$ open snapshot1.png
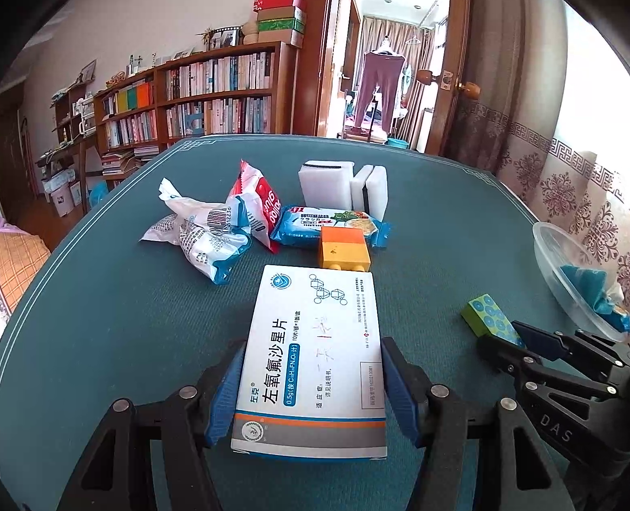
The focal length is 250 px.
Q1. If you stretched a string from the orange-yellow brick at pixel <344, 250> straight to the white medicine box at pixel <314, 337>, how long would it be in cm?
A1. ~7.3cm.

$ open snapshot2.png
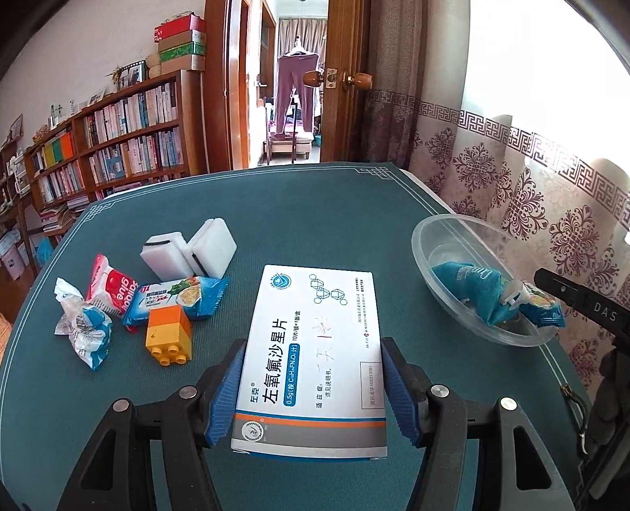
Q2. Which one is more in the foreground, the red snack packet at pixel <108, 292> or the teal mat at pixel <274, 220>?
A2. The red snack packet.

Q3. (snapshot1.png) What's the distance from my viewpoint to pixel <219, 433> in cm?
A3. ~6.2cm.

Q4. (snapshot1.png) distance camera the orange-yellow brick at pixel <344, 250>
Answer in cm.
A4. ~16.8cm.

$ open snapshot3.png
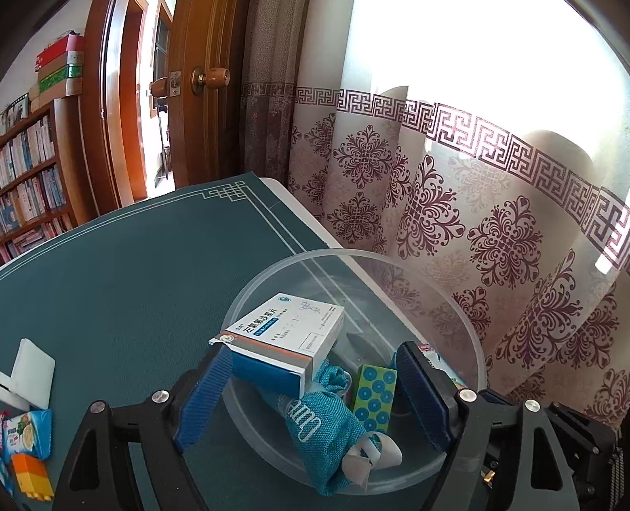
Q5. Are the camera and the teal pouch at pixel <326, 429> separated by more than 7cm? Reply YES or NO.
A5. YES.

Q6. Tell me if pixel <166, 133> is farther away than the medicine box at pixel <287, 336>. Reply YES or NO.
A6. YES.

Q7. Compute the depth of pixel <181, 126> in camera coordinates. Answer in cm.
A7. ~40.9cm.

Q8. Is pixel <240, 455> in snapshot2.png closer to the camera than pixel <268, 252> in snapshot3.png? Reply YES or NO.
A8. YES.

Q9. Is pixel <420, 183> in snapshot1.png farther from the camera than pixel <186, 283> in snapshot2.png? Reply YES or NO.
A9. YES.

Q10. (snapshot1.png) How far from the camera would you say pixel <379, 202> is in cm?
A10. ~23.6cm.

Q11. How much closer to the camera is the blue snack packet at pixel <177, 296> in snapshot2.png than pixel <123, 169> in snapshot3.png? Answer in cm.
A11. 83.2cm.

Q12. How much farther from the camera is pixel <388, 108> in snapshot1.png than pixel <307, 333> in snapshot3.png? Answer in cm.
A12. 202.4cm.

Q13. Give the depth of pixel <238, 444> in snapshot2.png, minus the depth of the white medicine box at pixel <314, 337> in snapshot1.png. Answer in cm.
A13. -3.9cm.

